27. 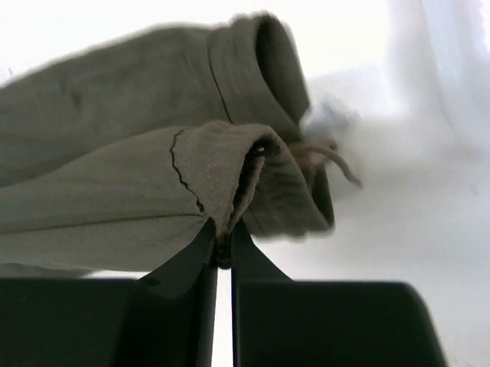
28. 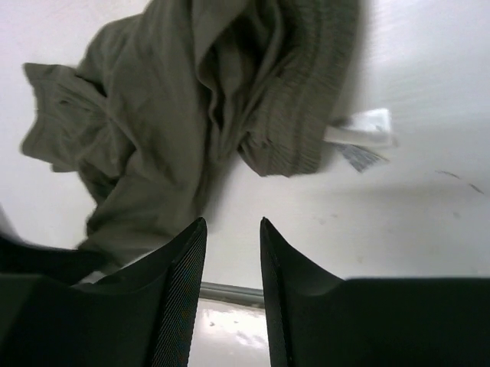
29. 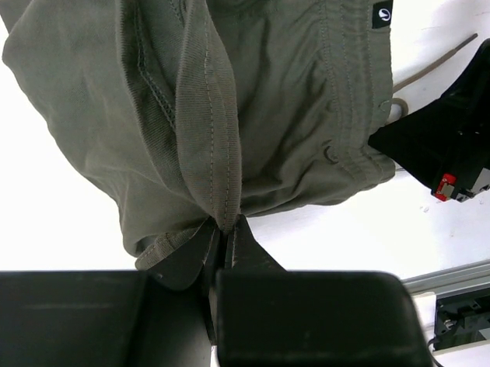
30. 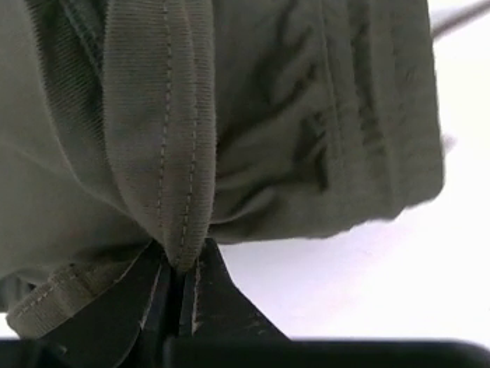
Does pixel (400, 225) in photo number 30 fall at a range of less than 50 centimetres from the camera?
yes
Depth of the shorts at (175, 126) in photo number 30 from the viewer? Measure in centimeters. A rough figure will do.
14
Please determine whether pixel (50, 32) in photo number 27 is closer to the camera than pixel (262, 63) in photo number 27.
no
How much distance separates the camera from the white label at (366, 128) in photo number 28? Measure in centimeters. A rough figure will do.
25
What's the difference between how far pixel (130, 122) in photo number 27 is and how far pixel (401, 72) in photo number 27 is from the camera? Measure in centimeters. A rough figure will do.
6
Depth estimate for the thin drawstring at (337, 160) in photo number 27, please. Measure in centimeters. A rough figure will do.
25
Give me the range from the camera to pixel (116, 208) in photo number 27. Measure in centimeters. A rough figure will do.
20
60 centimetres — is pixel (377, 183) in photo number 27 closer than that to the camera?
yes
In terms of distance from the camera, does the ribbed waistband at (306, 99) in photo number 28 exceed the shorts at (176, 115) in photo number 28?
no
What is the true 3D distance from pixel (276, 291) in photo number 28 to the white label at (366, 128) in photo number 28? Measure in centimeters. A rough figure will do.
21
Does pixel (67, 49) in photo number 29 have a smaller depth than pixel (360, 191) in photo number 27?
yes
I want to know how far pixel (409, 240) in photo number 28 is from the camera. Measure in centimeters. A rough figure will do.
27
